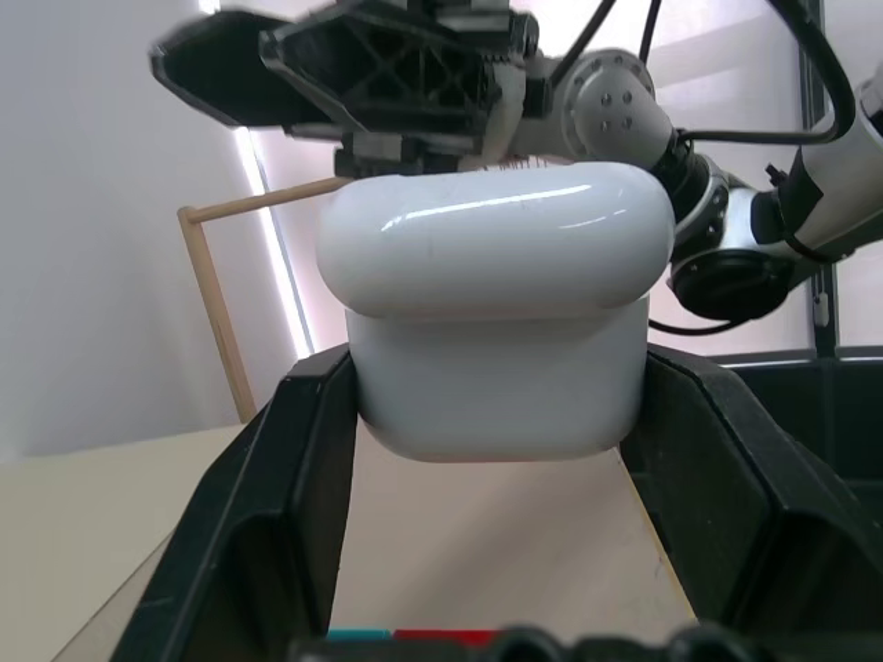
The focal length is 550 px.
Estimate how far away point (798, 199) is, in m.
0.297
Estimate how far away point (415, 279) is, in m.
0.076
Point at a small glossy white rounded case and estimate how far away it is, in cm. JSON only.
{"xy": [491, 288], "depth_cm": 7.5}
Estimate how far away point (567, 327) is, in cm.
8.3
